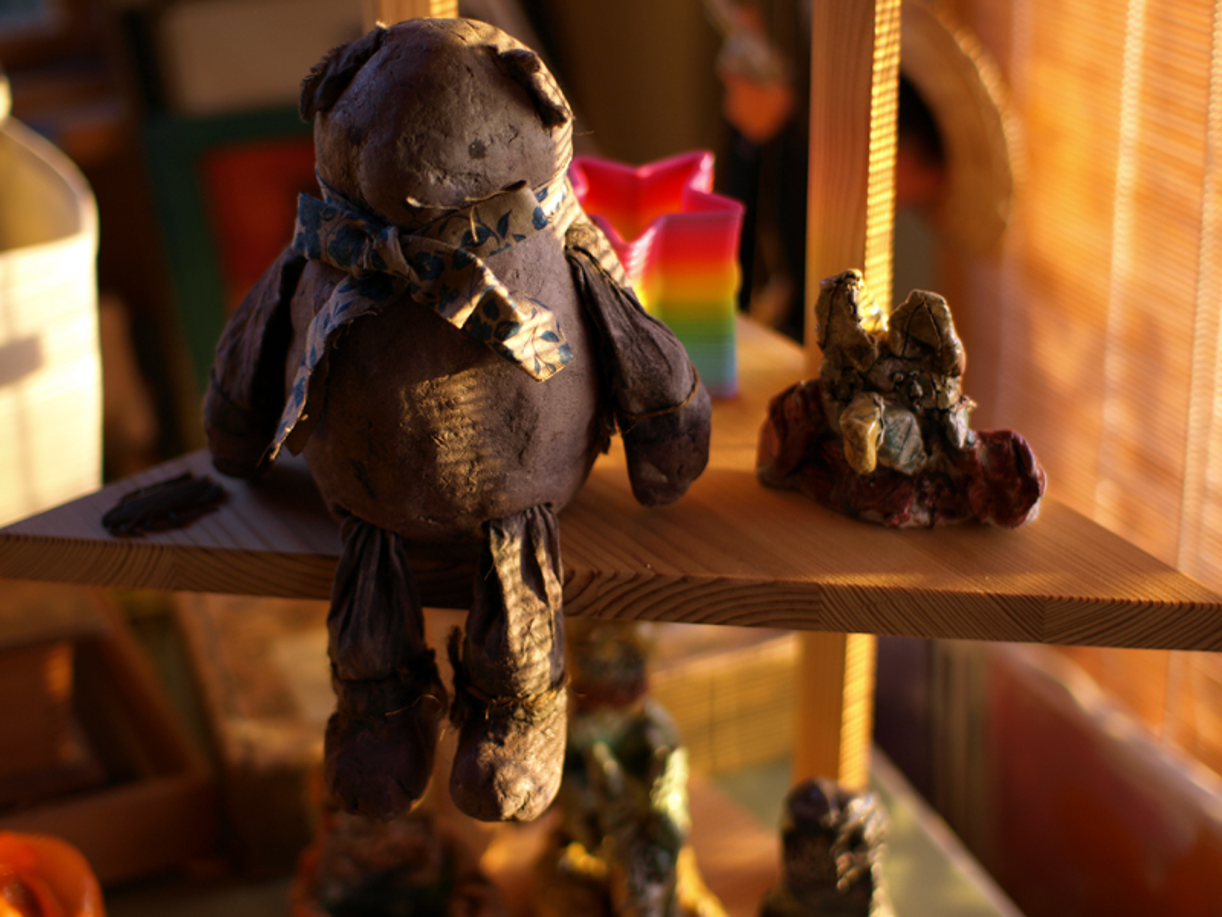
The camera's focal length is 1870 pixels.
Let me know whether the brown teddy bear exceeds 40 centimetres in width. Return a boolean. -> False
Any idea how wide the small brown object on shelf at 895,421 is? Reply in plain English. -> The estimated width of the small brown object on shelf at 895,421 is 11.1 centimetres.
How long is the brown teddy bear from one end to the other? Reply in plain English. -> A ruler laid along the brown teddy bear would read about 29.8 centimetres.
